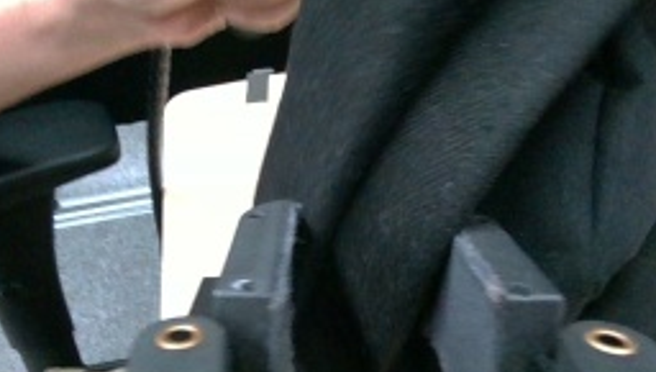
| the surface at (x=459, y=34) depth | 9.5 centimeters |
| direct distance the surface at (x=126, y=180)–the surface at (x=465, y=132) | 134.7 centimeters |
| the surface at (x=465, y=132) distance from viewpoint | 9.0 centimeters |
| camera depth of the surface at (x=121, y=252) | 119.7 centimeters |
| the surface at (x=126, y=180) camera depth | 133.6 centimeters |
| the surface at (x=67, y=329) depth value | 55.5 centimeters |
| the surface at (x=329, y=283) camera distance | 11.1 centimeters |
